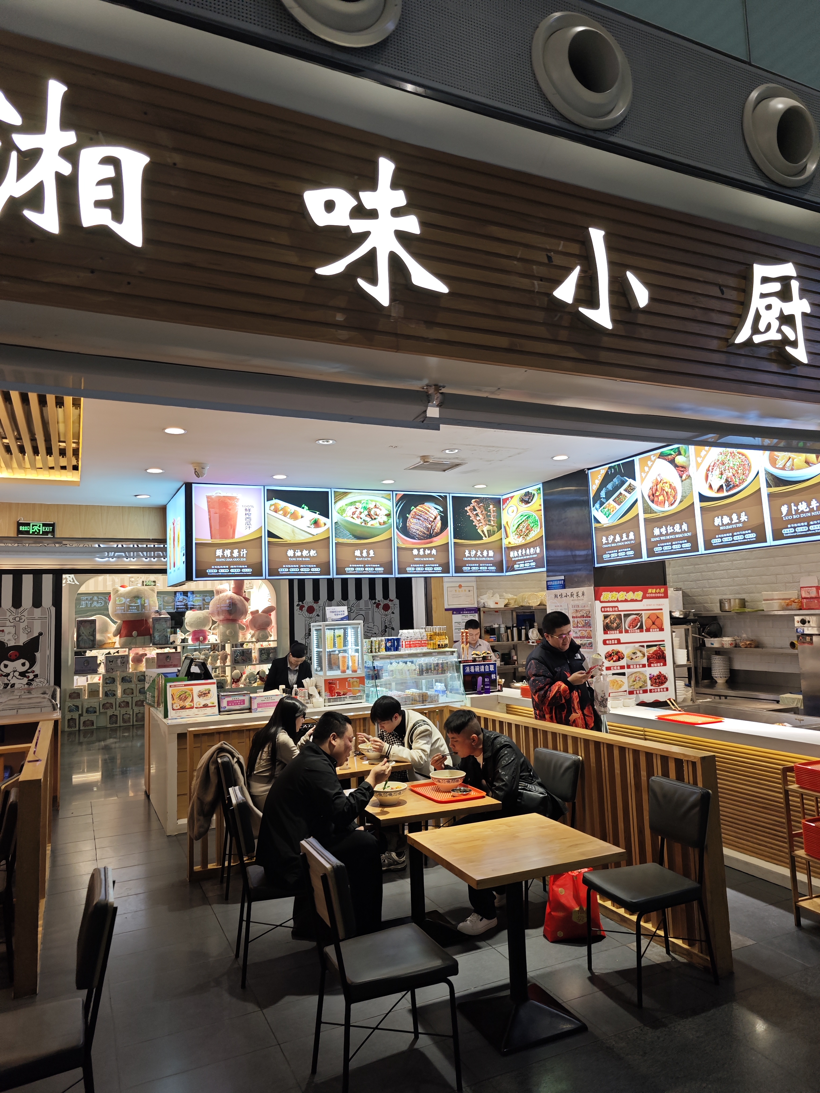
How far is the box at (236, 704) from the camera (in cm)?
663.3
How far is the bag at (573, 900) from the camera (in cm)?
405.0
